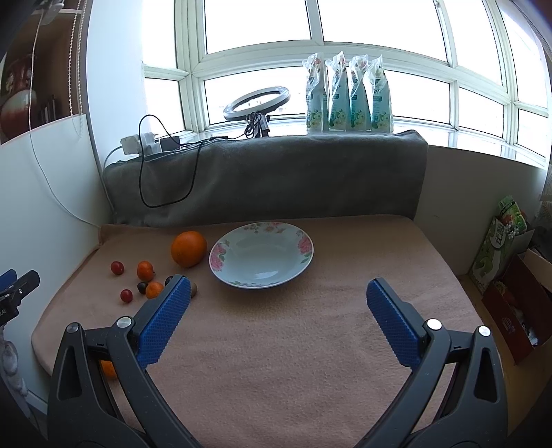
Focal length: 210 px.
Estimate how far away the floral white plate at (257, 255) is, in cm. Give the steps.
Physical size ≈ 17.8 cm
Opposite edges: (209, 262), (313, 248)
Apparent size = √((313 − 209)² + (262 − 248)²) = 105 px
Distance = focal length × physical size ÷ apparent size = 210 × 17.8 ÷ 105 = 35.6 cm
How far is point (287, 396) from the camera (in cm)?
16.7
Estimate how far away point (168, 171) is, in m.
0.422
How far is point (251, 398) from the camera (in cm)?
16.6
